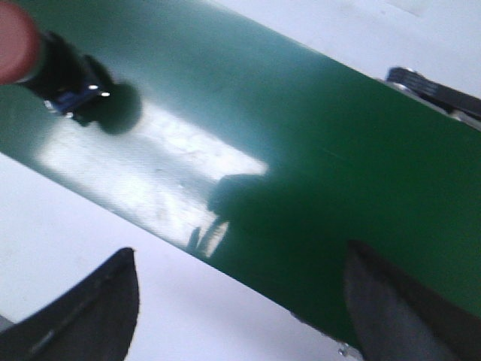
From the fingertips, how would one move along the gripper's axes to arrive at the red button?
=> 0.089 metres to the left; 0.068 metres up; 0.057 metres forward
